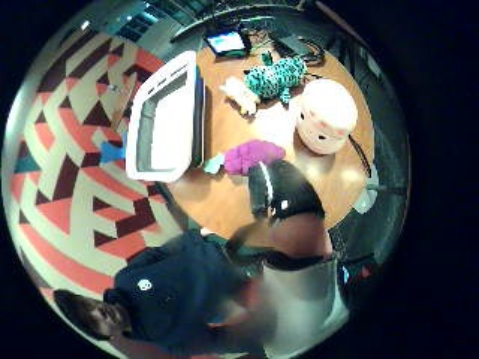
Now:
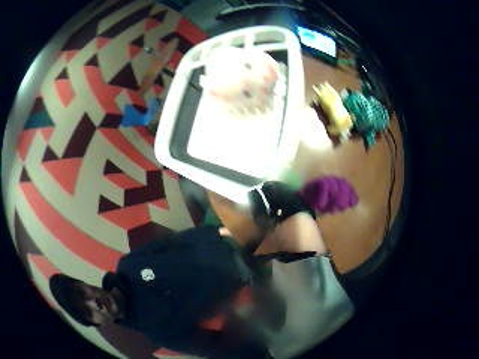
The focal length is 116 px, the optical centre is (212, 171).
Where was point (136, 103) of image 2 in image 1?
[112, 139]
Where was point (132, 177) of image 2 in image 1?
[120, 209]
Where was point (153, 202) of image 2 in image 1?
[145, 229]
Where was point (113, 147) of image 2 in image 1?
[97, 183]
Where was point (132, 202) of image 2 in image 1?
[125, 232]
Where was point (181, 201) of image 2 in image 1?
[173, 222]
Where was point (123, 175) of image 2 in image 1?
[111, 209]
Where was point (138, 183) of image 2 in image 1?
[127, 213]
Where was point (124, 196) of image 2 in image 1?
[117, 228]
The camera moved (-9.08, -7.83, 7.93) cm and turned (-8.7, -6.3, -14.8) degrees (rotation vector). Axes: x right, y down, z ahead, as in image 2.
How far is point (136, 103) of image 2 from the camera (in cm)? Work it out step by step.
Same point in image 1: (112, 139)
Lens distortion: too large to triangulate
Estimated depth ≈ 157.2 cm
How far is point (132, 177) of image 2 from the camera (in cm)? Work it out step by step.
Same point in image 1: (120, 209)
Lens distortion: too large to triangulate
Estimated depth ≈ 126.9 cm
